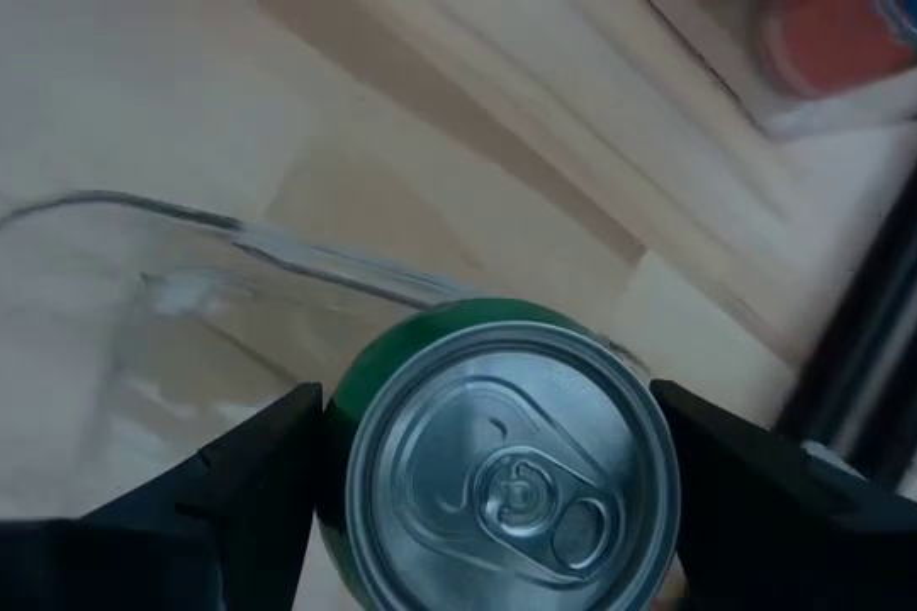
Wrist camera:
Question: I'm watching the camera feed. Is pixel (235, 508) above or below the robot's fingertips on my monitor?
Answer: below

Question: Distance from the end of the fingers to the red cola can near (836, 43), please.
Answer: 256 mm

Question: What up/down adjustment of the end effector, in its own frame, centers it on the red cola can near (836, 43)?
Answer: up: 80 mm

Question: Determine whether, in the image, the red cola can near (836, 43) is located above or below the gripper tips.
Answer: above

